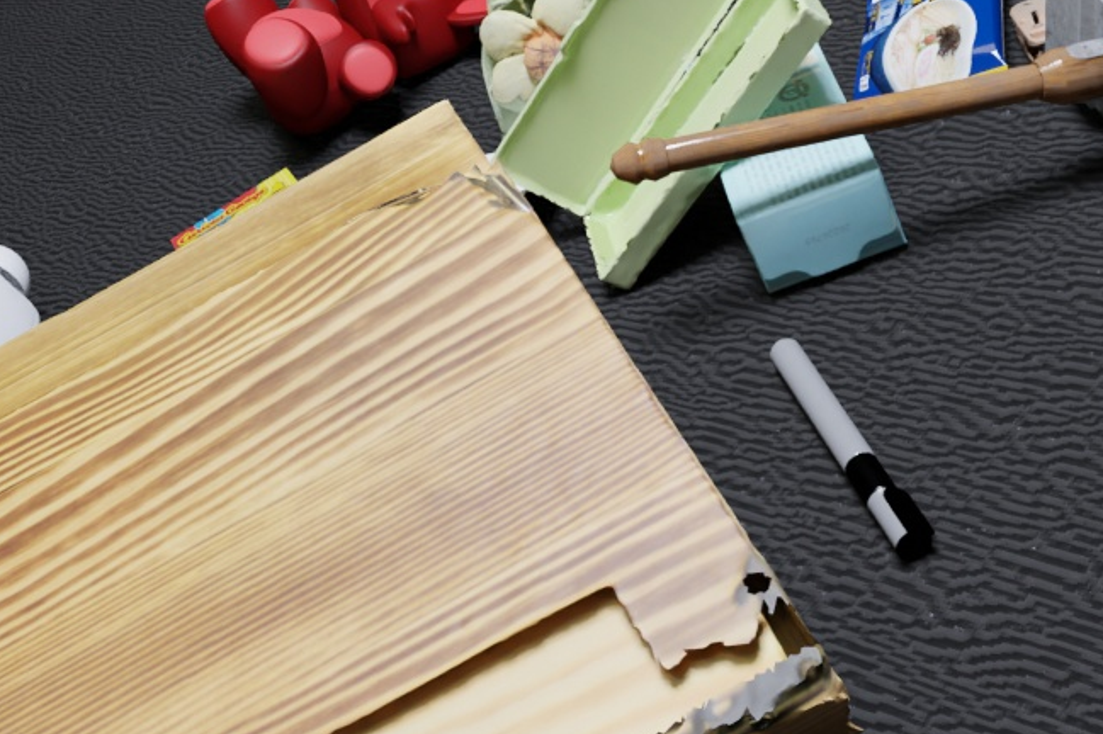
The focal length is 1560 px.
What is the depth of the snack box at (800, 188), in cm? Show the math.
Opposite edges: (813, 48), (899, 248)
Actual size ≈ 11.7 cm
Size in pixels = √((899 − 813)² + (248 − 48)²) = 218 px
Depth = focal length × actual size ÷ size in pixels = 1560 × 11.7 ÷ 218 = 83.7 cm
